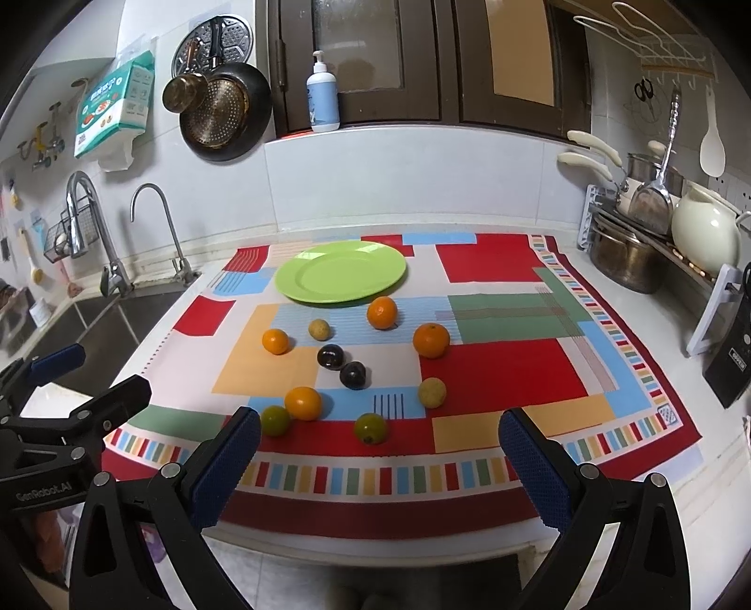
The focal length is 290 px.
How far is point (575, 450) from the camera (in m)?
0.205
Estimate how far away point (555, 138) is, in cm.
49.1
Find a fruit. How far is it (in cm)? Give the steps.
Location: (352, 371)
Edge pixels: (353, 361), (353, 390)
Size in the image = 390 - 361 = 29 px
Actual size ≈ 2.9 cm
Depth = focal length * actual size / size in the image = 290 * 2.9 / 29 = 29.0 cm
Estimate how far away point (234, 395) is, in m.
0.286
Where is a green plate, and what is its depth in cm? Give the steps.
Location: (341, 272)
Edge pixels: (274, 281), (406, 262)
Size in the image = sqrt((406 - 274)^2 + (281 - 262)^2) = 133 px
Actual size ≈ 22.2 cm
Depth = focal length * actual size / size in the image = 290 * 22.2 / 133 = 48.4 cm
